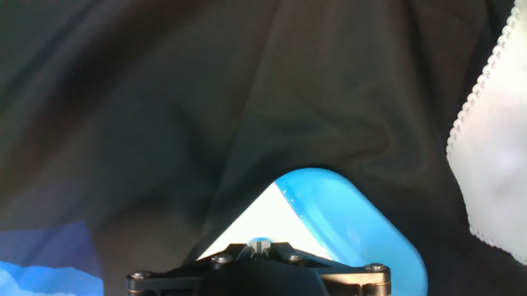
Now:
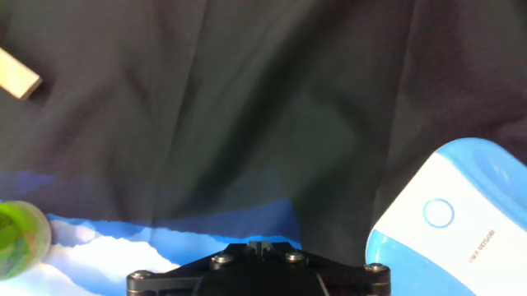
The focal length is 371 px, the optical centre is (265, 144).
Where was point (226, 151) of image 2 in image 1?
[13, 156]
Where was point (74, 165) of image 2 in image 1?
out of view
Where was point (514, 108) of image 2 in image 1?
[374, 139]
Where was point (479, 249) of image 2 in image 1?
out of view
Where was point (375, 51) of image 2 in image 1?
[220, 53]
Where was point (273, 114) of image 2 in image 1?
[82, 115]
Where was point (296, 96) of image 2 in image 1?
[114, 96]
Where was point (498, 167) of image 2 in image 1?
[341, 207]
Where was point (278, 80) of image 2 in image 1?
[93, 72]
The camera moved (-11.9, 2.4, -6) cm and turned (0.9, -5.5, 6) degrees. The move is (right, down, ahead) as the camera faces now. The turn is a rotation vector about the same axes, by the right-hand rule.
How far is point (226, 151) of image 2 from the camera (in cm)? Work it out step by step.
Match in image 1: (13, 156)
Lens distortion: small
Without the rotation = (13, 156) rotated by (-0.9, 5.5, -6) degrees = (64, 184)
Parallax in x = 64 - 226 = -162 px
Pixels from centre = 64 - 265 = -201 px
Depth = (focal length * move right - pixels from centre * move ahead) / parallax = (371 * (-11.9) - (-201) * (-6)) / (-162) = (-4414.9 - 1206) / (-162) = -5620.9 / (-162) = 34.7 cm
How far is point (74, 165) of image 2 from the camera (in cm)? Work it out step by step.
Match in image 1: out of view, so can't triangulate
Depth ≈ 35.0 cm
